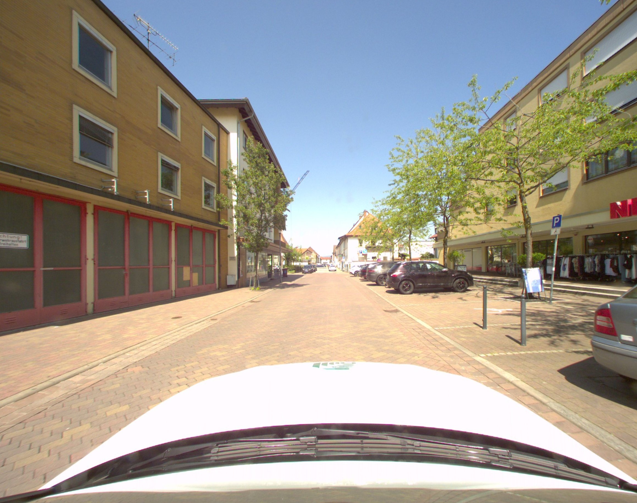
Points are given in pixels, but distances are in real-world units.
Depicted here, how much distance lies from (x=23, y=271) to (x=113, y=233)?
9.10ft

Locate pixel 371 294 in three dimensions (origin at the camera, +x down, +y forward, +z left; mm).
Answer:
(2198, 13633, -2798)

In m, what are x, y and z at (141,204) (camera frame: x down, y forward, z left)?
(-1.64, 10.03, 6.36)

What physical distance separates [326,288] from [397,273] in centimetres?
471

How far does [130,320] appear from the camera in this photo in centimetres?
773

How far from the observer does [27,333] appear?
6391mm

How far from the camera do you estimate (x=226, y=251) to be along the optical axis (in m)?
17.6

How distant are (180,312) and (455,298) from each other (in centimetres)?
1036

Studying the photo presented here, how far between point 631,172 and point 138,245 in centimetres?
2078

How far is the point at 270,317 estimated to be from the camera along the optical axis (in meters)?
7.80

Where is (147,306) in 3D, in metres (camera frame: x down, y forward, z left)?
(2.03, 10.19, 6.30)

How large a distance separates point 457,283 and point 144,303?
13.8 m

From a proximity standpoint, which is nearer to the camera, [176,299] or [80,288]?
[80,288]

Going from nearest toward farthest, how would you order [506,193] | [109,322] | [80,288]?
[109,322] → [80,288] → [506,193]

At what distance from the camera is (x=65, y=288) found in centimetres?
803

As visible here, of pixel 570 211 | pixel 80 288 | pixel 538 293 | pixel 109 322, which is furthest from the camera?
pixel 570 211

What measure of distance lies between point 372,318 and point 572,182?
1495 cm

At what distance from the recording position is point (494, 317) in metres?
6.83

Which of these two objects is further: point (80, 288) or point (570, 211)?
point (570, 211)

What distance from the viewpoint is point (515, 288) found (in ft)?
42.2

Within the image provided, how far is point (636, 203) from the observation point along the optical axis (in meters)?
8.96

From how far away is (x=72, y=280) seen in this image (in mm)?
8282

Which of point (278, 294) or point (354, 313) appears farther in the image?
point (278, 294)
